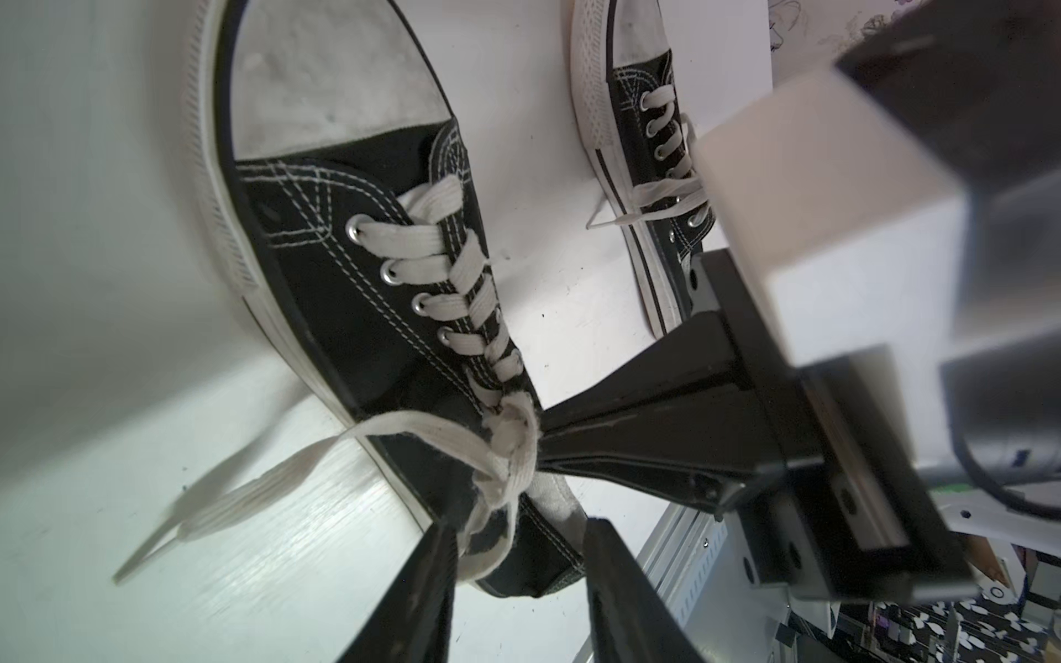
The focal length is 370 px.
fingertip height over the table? 0.095 m.
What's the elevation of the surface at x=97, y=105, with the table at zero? 0.000 m.
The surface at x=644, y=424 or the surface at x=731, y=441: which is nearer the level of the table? The surface at x=644, y=424.
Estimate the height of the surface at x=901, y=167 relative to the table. 0.156 m.
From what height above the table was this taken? 0.162 m.
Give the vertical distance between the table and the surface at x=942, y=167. 0.160 m.
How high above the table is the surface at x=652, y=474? 0.100 m.
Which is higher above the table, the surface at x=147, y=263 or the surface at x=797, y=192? The surface at x=797, y=192.
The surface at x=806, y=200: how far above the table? 0.147 m.
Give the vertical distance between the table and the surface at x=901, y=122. 0.156 m.
